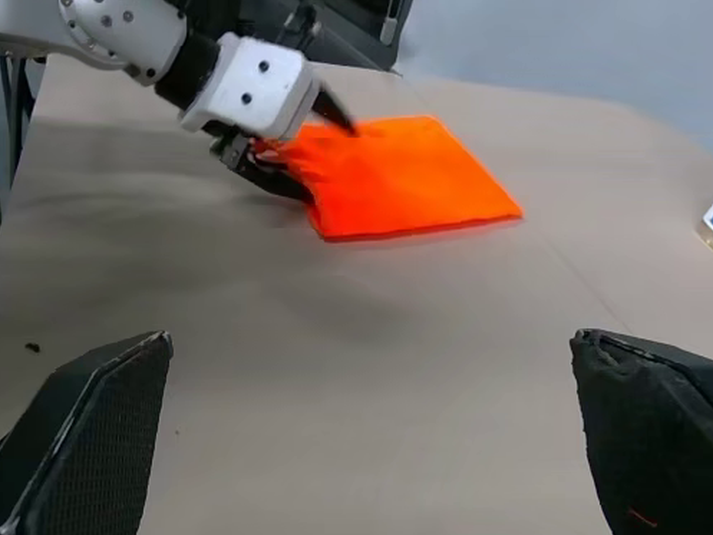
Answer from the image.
Prompt: what depth is the point at (558, 316) at
Response: around 374 mm

Prompt: Is the point at (537, 245) out past 960 mm from the camera?
Response: no

Prompt: Is the distance from the camera to the point at (421, 277) smaller than the distance from the camera to the point at (58, 230)?
Response: no

Prompt: What's the depth of the point at (33, 455) in this frame?
Response: around 59 mm

Prompt: What's the depth of the point at (297, 337) in this frame?
Response: around 297 mm

